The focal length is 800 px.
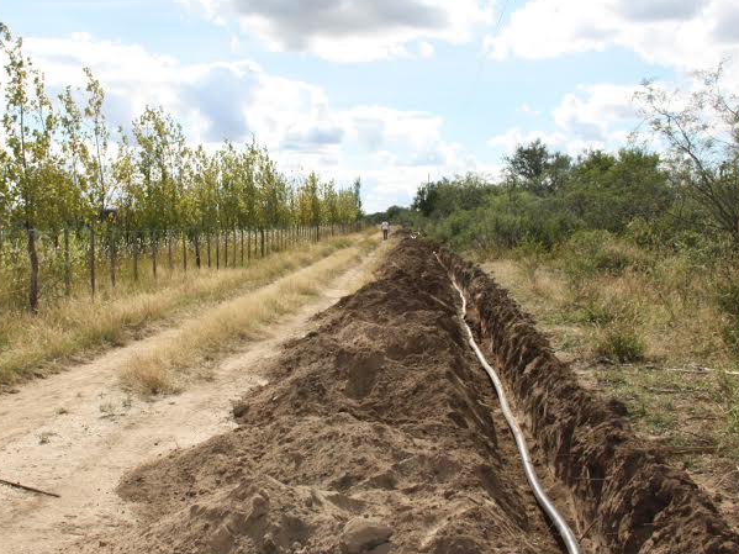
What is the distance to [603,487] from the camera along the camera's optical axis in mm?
6066

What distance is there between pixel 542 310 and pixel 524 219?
1567 centimetres

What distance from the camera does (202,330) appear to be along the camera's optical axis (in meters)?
13.1

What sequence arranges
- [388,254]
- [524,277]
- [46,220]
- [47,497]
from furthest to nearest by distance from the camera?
1. [388,254]
2. [524,277]
3. [46,220]
4. [47,497]

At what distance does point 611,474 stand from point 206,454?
3.24m

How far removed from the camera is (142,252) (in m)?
24.8

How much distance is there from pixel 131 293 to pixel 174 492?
1216 cm

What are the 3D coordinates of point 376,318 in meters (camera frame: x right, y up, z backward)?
(0.11, -0.67, -13.02)

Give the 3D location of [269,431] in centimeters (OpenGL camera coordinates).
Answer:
(-89, -136, -708)

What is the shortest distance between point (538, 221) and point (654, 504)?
24914 mm

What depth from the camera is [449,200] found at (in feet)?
206

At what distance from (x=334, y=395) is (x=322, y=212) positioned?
176 feet

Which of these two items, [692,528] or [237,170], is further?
[237,170]

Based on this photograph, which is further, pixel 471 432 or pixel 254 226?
pixel 254 226

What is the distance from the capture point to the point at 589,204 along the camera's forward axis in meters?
26.4

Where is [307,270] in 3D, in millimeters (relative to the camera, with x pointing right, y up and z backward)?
(-2244, 226, -28949)

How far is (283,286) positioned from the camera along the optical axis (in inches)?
847

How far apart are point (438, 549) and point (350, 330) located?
723 cm

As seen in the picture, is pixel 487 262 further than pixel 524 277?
Yes

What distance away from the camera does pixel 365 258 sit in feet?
138

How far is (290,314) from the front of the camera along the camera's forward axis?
1757 centimetres

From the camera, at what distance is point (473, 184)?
60.0 meters

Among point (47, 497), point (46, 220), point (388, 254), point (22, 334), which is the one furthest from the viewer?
point (388, 254)
